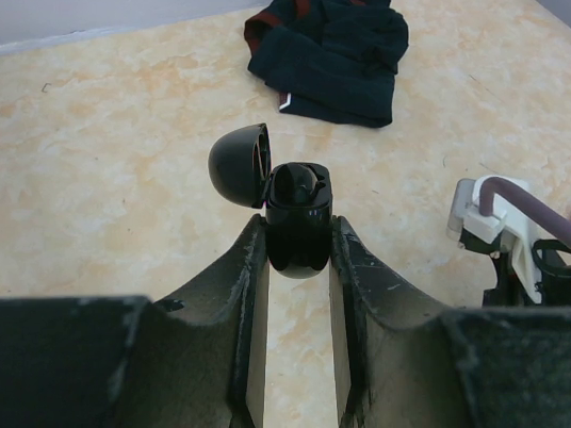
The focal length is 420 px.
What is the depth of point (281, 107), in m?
0.490
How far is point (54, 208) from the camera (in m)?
0.387
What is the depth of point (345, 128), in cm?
49.8
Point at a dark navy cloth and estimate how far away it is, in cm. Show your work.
Pixel: (328, 44)
Opposite edges: (245, 28), (400, 58)
Size in pixels = √((400 − 245)² + (58 − 28)²) = 158 px
Real size ≈ 20.9 cm
Depth = focal length × real size ÷ size in pixels = 420 × 20.9 ÷ 158 = 55.6 cm
